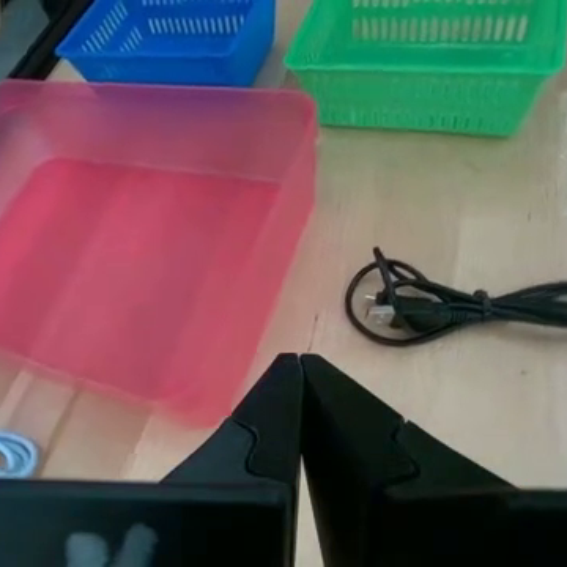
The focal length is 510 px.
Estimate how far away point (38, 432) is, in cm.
28.4
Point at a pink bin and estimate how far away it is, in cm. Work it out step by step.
Pixel: (79, 243)
Edge pixels: (28, 364), (121, 86)
Span in pixels = √((121 − 28)² + (364 − 86)²) = 293 px
Real span ≈ 19.5 cm
Distance from the camera = focal length × real span / span in pixels = 510 × 19.5 / 293 = 33.9 cm
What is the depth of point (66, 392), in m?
0.293
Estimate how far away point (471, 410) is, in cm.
23.5
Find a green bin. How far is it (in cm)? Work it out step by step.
Pixel: (418, 79)
Edge pixels: (287, 67), (563, 67)
Span in pixels = 563 − 287 = 276 px
Real span ≈ 14.8 cm
Distance from the camera = focal length × real span / span in pixels = 510 × 14.8 / 276 = 27.3 cm
